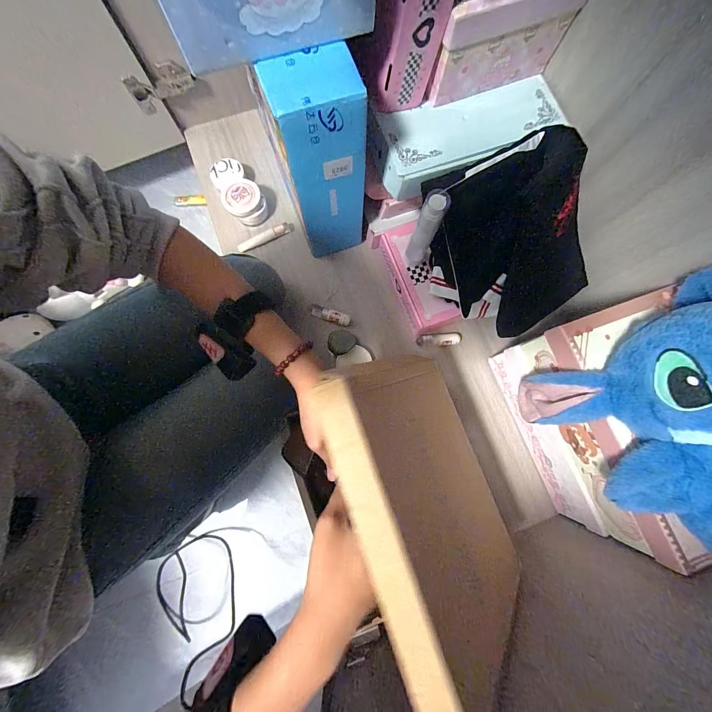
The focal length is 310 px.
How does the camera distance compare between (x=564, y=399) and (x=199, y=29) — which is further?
(x=564, y=399)

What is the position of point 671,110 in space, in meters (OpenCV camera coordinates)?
(0.364, -0.284, 0.353)

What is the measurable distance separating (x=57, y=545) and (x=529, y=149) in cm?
71.0

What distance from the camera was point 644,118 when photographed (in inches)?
14.86

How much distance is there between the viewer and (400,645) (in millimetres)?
231

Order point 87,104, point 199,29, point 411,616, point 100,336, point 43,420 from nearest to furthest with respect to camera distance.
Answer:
point 411,616
point 199,29
point 43,420
point 100,336
point 87,104

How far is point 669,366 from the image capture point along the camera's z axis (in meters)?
0.288

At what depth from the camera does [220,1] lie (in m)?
0.269

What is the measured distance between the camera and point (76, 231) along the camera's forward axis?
0.215 meters

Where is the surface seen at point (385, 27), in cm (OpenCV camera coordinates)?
(3.3, -36.7, 34.2)

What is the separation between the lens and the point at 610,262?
46.2 cm

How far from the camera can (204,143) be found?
2.088ft

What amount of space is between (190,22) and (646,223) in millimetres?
570

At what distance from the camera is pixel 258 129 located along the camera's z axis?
0.622 metres

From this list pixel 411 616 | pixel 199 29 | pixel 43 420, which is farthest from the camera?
pixel 43 420

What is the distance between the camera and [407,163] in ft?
1.407

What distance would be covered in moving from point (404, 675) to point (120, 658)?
0.651 m

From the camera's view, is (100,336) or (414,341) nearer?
(100,336)

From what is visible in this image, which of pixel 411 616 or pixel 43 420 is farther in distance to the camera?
pixel 43 420

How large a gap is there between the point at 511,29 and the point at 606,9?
13.6 cm

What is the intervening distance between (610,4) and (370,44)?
313mm

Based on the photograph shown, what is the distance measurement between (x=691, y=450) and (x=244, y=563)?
680 millimetres

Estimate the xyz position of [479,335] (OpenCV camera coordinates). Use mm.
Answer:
(222, -36, 551)
